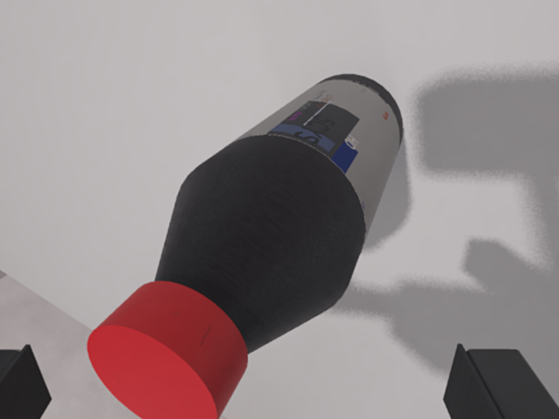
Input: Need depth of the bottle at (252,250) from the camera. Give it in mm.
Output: The bottle at (252,250) appears at a camera distance of 87 millimetres.
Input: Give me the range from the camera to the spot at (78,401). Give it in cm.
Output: The estimated depth of the spot at (78,401) from the camera is 52.2 centimetres.
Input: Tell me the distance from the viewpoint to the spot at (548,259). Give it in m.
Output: The distance from the camera to the spot at (548,259) is 0.199 metres.
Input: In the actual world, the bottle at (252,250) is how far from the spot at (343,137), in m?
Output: The spot at (343,137) lies at a distance from the bottle at (252,250) of about 0.057 metres.
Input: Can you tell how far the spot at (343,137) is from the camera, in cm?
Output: In this image, the depth of the spot at (343,137) is roughly 12.5 centimetres.
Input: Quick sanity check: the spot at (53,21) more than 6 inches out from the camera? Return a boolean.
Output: true
